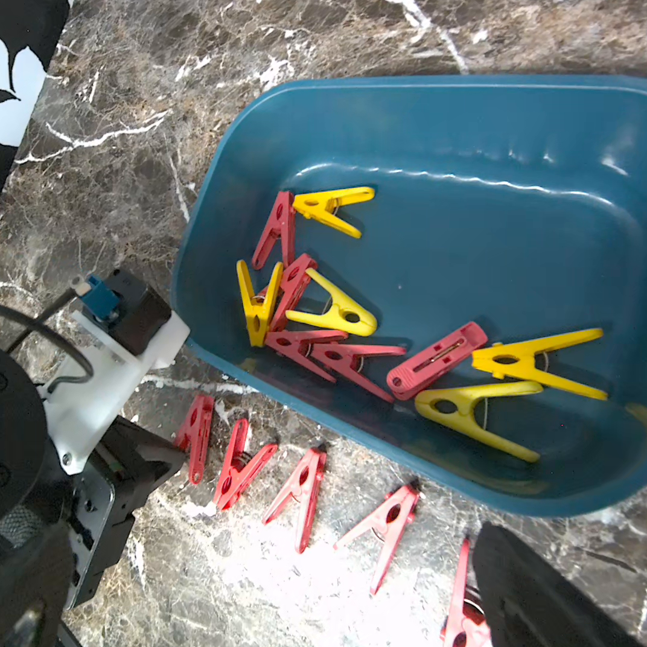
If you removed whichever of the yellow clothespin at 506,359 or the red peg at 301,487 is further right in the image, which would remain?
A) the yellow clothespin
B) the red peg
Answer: B) the red peg
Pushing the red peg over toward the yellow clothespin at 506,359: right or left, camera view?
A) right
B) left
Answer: A) right
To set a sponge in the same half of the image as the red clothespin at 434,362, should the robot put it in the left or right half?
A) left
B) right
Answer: B) right
